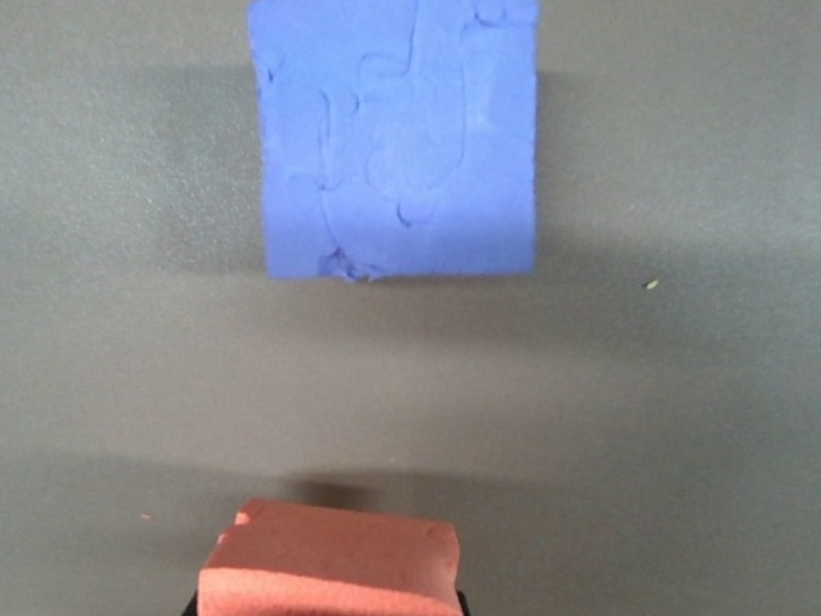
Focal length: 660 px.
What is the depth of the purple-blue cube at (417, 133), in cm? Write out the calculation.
Real span ≈ 5.9 cm
Opposite edges: (264, 139), (535, 129)
Span in pixels = √((535 - 264)² + (139 - 129)²) = 271 px
Distance = focal length × real span / span in pixels = 660 × 5.9 / 271 = 14.4 cm
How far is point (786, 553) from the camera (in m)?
0.229
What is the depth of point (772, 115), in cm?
19.6
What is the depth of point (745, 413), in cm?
21.8
